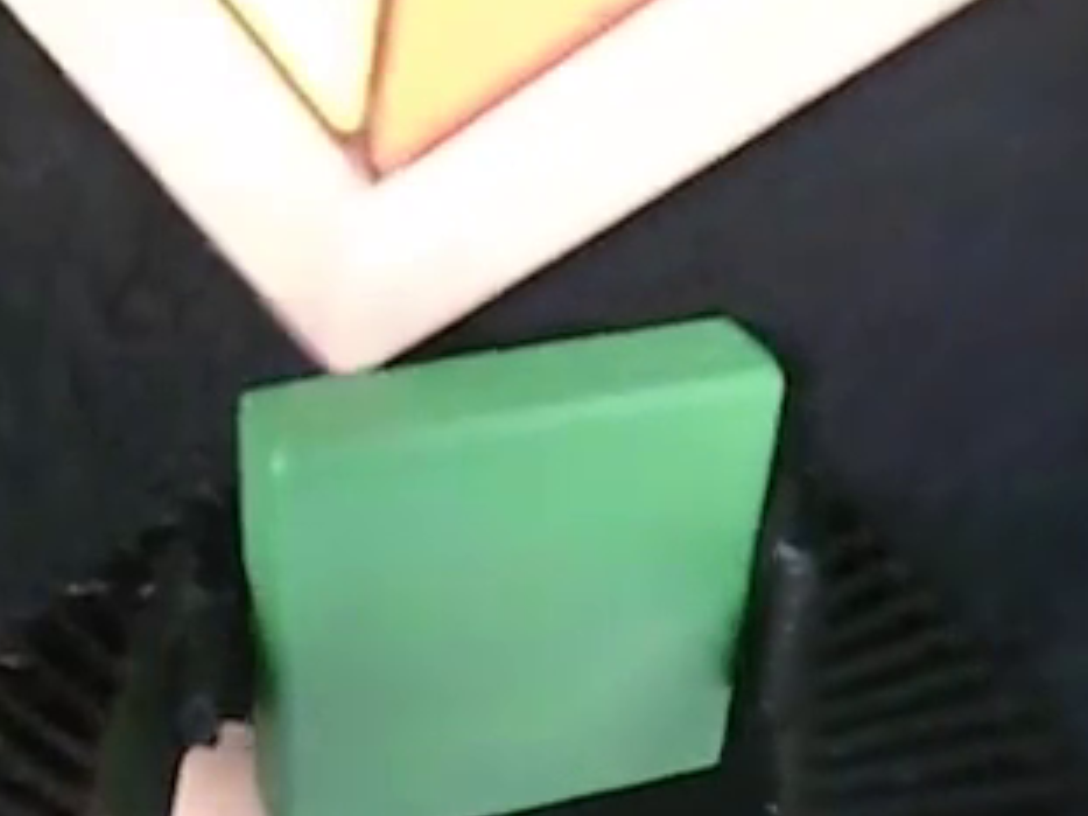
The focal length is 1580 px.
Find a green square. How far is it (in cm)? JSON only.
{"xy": [498, 544], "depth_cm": 11.1}
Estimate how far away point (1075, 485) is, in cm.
11.4
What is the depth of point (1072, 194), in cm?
10.4
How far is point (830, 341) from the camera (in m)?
0.110
